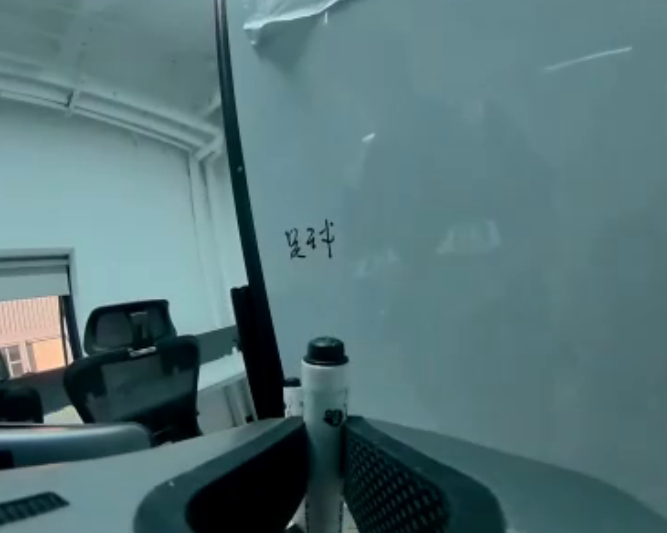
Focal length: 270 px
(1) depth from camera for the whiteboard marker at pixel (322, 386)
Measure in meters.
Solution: Approximately 0.095 meters.
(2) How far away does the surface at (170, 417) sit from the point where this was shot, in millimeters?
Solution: Approximately 863 millimeters.
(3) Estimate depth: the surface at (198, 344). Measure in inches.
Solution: Approximately 39.6 inches.
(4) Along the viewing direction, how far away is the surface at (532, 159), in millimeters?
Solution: Approximately 142 millimeters.
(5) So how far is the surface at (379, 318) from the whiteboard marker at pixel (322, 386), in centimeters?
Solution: Approximately 10.7 centimeters.
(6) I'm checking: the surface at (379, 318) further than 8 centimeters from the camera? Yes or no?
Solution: Yes.
